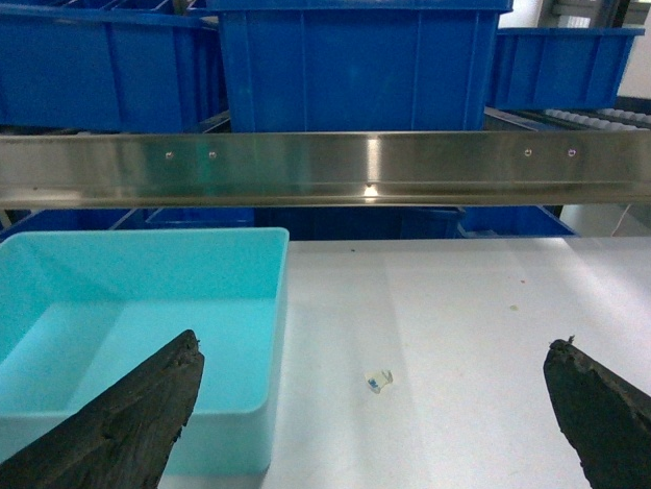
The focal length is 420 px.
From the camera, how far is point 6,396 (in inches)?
16.26

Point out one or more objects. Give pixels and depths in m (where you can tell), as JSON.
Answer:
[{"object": "bin", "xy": [128, 306], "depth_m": 0.515}, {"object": "small clear scrap", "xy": [378, 380]}]

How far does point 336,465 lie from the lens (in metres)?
0.344

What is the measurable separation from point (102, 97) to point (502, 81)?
0.803m

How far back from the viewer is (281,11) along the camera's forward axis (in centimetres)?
47.4

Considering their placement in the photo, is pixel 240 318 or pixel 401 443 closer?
pixel 401 443

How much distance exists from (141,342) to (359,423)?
0.844ft

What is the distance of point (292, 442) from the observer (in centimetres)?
36.2

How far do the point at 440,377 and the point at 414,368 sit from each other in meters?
0.027

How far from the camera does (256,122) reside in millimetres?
531

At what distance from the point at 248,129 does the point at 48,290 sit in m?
0.313

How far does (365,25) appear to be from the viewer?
48.1 cm

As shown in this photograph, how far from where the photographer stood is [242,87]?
0.514m

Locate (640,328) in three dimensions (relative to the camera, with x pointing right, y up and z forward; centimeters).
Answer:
(36.8, -9.9, 47.6)

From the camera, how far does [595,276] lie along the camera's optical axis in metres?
0.556

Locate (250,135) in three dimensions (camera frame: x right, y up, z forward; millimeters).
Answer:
(-92, 136, 523)

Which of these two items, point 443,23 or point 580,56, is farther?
point 580,56

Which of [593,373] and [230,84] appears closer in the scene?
[593,373]
